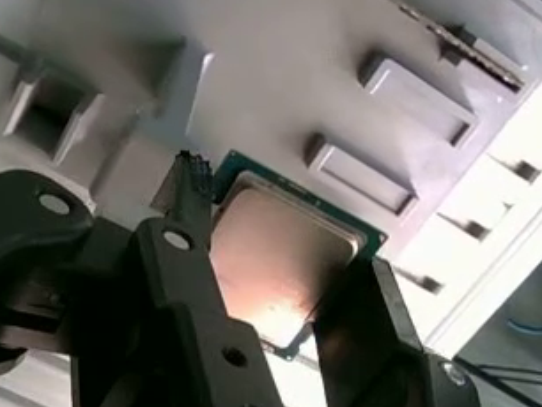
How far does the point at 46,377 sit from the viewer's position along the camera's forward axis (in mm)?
419

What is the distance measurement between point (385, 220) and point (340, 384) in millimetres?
241

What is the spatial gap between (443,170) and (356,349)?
24.2 cm

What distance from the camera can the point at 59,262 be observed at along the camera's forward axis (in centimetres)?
10.7

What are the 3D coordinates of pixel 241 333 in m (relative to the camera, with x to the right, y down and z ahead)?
(-0.004, 0.018, 0.095)

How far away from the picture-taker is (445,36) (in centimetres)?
32.8

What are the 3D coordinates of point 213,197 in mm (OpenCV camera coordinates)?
(-12, -1, 142)

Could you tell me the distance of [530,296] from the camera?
55.98 inches

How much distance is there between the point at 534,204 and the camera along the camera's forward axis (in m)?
0.39

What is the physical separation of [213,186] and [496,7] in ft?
0.79

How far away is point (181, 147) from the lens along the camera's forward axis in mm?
215

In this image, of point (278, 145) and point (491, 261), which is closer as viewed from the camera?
point (278, 145)

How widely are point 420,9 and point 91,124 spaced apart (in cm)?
16.3

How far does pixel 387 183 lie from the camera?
14.15 inches

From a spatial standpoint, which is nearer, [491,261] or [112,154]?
[112,154]

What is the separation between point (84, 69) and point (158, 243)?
0.816 feet

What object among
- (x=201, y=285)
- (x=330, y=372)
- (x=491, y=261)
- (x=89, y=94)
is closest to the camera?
(x=201, y=285)

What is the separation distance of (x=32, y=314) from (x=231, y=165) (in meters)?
0.05

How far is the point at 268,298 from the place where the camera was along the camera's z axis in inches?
6.20

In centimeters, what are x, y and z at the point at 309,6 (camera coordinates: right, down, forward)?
(1.7, -8.9, 33.3)

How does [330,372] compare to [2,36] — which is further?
[2,36]

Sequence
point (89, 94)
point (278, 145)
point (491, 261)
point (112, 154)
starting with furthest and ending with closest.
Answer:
point (491, 261), point (278, 145), point (89, 94), point (112, 154)

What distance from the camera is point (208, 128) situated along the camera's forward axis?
353mm
